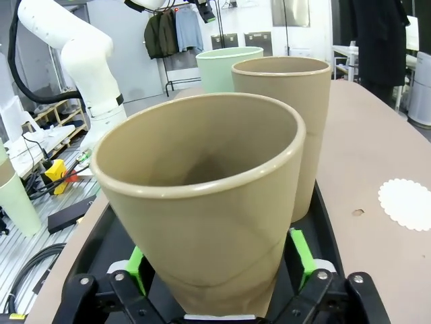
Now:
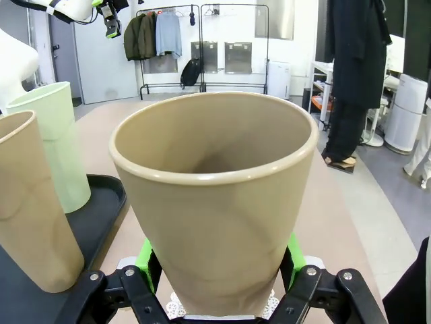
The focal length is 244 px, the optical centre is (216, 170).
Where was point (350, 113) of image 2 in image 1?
[378, 91]
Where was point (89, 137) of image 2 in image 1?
hidden
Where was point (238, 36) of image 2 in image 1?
[257, 27]
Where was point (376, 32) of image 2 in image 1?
[395, 15]
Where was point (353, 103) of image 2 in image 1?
[381, 82]
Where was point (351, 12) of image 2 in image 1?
out of view
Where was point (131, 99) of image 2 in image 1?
[157, 97]
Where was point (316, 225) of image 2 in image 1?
[423, 154]
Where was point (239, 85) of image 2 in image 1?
hidden
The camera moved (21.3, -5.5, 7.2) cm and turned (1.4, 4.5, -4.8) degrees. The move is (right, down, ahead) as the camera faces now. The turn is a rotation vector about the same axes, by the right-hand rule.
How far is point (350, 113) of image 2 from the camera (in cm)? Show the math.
Match in image 1: (378, 91)
Lens distortion: too large to triangulate
Depth by eye: about 173.5 cm
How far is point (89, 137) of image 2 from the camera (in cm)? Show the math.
Match in image 1: hidden, so can't triangulate
Depth by eye: about 49.0 cm
